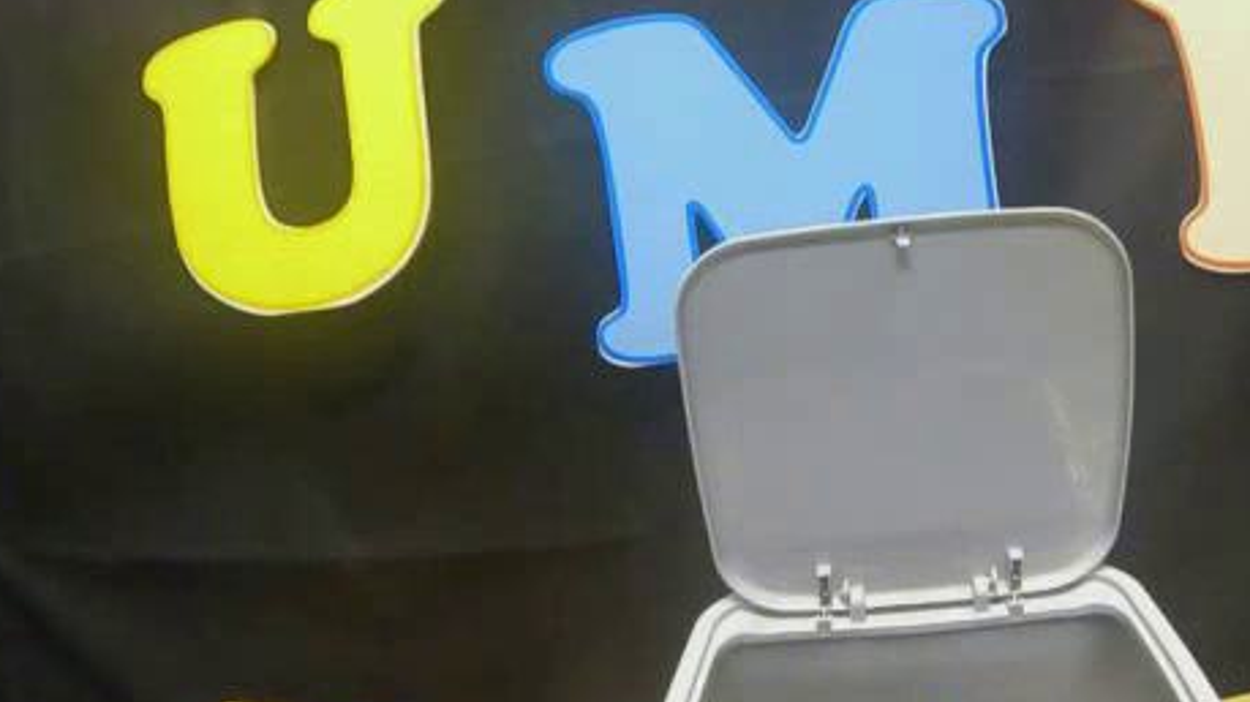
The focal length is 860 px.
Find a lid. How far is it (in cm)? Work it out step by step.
Pixel: (908, 346)
Opposite edges: (690, 431), (1132, 389)
Size in the image = sqrt((1132 - 690)^2 + (431 - 389)^2) = 444 px
Real size: about 19.0 cm
Distance = focal length * real size / size in the image = 860 * 19.0 / 444 = 36.8 cm
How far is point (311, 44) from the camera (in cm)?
55.2
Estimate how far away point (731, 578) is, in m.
0.381
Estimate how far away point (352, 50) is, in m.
0.555
